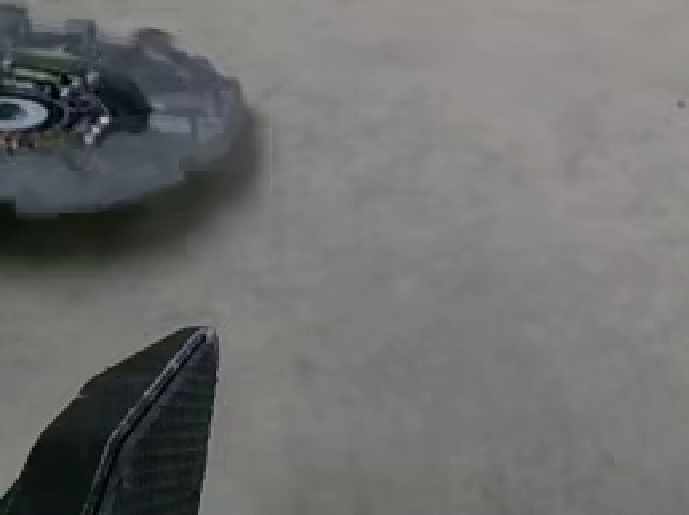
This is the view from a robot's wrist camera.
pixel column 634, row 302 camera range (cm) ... 18
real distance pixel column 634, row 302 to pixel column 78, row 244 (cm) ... 10
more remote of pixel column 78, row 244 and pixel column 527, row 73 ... pixel column 527, row 73
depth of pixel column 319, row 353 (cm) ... 17
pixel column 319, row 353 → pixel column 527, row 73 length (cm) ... 9
